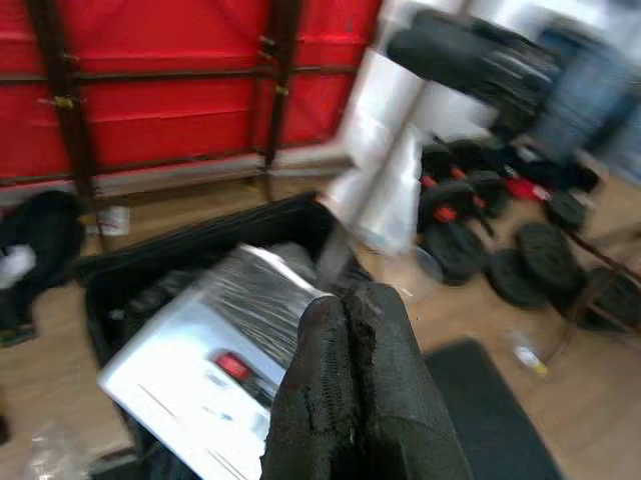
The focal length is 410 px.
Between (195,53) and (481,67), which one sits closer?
(481,67)

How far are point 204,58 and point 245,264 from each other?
405mm

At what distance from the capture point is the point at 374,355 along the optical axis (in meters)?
0.070

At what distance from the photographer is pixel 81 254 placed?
935 mm

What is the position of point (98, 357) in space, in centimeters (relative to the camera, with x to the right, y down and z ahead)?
(-33.1, 17.2, 58.6)

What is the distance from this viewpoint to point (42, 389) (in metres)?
0.794

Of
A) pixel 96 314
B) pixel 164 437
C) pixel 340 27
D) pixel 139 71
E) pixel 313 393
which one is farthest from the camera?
pixel 340 27

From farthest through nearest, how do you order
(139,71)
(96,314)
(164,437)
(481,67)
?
(139,71) > (96,314) > (164,437) > (481,67)

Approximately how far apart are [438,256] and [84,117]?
91.6 cm

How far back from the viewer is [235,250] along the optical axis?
0.805 meters

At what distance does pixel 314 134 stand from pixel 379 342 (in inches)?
41.36

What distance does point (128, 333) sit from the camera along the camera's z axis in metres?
0.623

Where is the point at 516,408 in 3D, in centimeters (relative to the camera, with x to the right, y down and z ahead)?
(47.6, 42.6, 101.5)

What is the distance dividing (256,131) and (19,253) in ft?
1.883

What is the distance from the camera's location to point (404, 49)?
9.59 inches

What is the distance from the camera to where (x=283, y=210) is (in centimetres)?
80.6

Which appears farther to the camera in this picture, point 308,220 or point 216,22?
point 308,220

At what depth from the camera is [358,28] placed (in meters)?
0.892

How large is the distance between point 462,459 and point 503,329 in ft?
3.980

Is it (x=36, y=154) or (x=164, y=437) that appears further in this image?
(x=36, y=154)

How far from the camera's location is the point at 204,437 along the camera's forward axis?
54.8 cm

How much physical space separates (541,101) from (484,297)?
1.071 m

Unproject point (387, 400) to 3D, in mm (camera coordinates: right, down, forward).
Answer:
(10, 25, 64)
